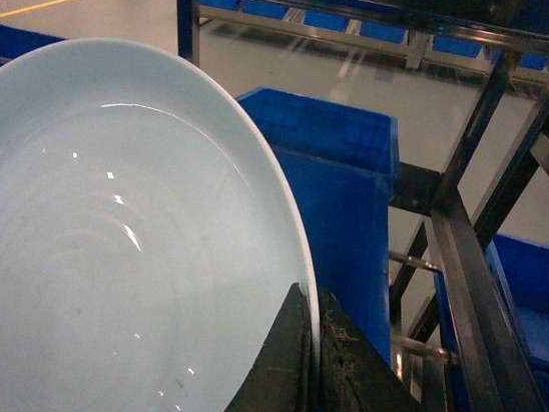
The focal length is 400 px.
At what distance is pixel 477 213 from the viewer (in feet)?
3.02

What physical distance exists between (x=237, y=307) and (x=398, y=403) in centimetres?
5.7

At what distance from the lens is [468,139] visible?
878 millimetres

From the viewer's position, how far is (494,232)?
2.964 feet

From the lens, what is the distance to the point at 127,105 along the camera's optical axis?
0.14 m

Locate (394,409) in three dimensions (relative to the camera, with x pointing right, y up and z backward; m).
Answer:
(0.019, -0.033, -0.064)

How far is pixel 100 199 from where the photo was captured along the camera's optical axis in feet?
0.45

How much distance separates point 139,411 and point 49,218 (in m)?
0.07

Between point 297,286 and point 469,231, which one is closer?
point 297,286

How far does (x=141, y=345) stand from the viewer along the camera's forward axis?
0.12m

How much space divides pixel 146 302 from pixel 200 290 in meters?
0.02

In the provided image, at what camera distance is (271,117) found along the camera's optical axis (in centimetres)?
99.5

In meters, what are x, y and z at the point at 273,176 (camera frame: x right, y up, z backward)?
(0.000, 0.007, -0.095)

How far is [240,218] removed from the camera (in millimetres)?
115

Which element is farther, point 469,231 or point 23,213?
point 469,231

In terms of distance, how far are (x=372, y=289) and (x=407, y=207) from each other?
2.163 ft

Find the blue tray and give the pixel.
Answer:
[340,222]

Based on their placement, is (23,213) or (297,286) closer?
(297,286)
